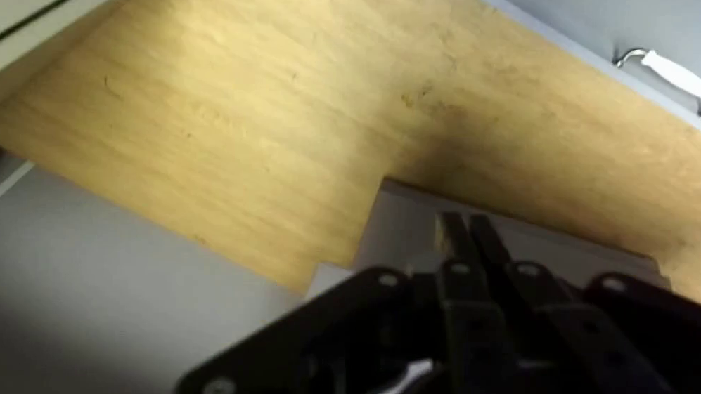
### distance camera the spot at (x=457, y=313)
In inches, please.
4.1 inches

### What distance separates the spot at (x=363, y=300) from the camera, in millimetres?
116 millimetres

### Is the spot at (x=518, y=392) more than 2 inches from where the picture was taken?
yes

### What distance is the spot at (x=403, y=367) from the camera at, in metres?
0.125 metres

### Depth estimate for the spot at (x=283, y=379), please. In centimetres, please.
9.3 centimetres

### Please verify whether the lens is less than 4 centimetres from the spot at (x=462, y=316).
no

